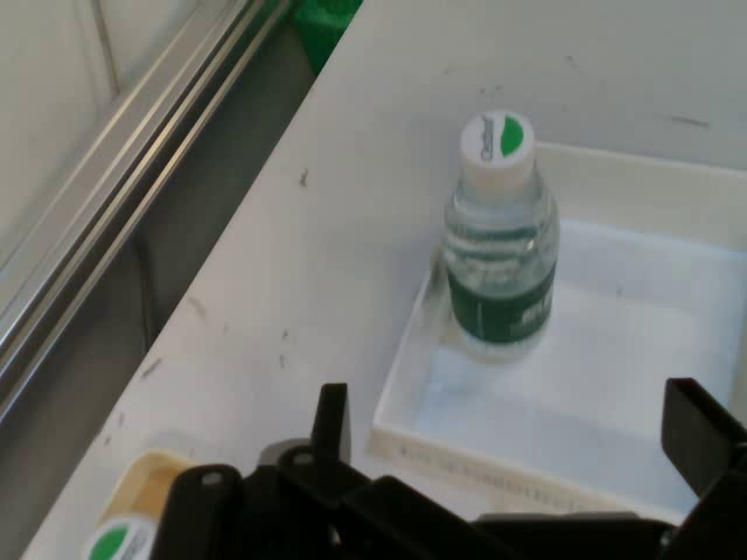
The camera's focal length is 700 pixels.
### What's the white-and-green cap located at (496, 146)'s width? Tell me briefly.
I'd say 0.031 metres.

### Please compute the straight-line distance between the white-and-green cap located at (496, 146) and the white box located at (553, 431). Tell me briefly.
Best guess: 0.203 metres.

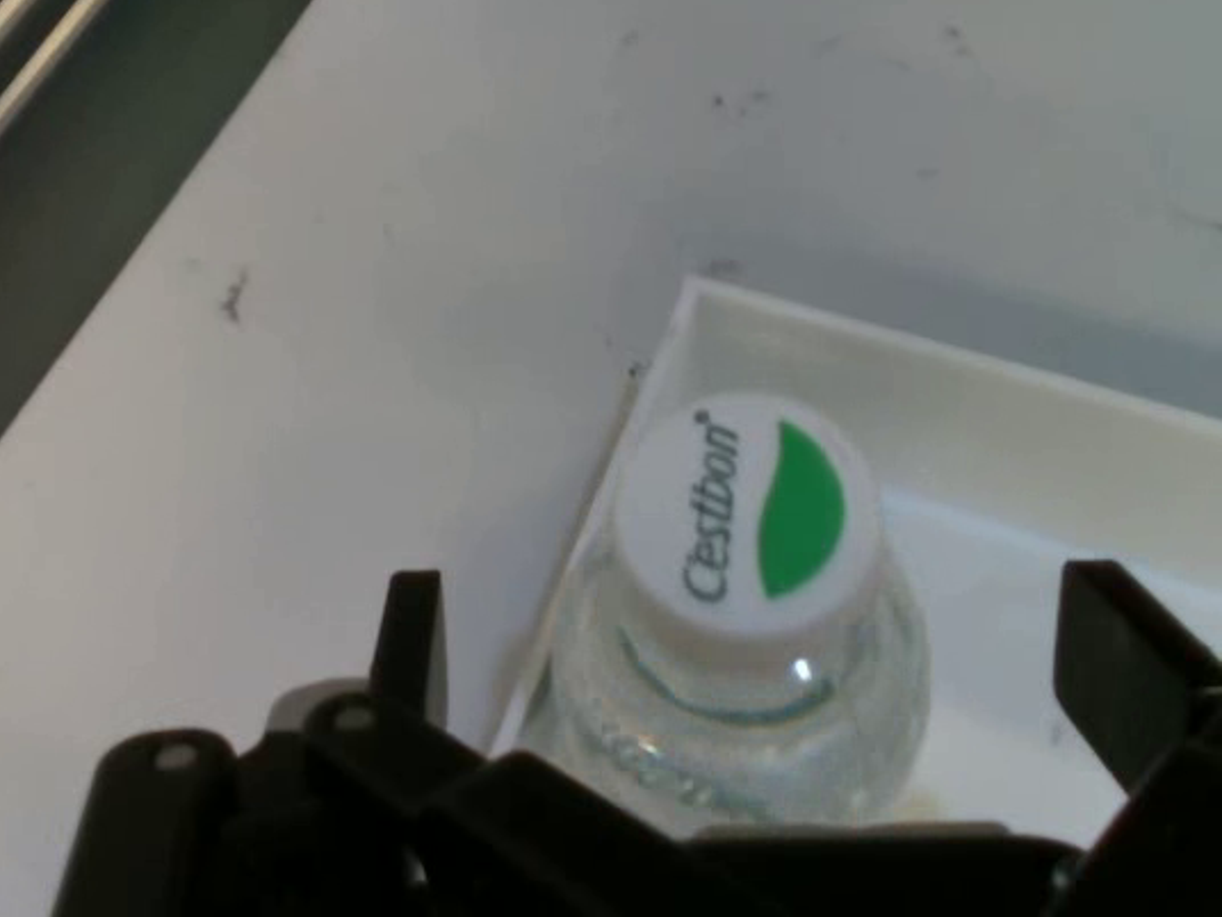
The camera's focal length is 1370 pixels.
### What's the bottle cap's width? Tell me briefly.
I'd say 0.031 metres.

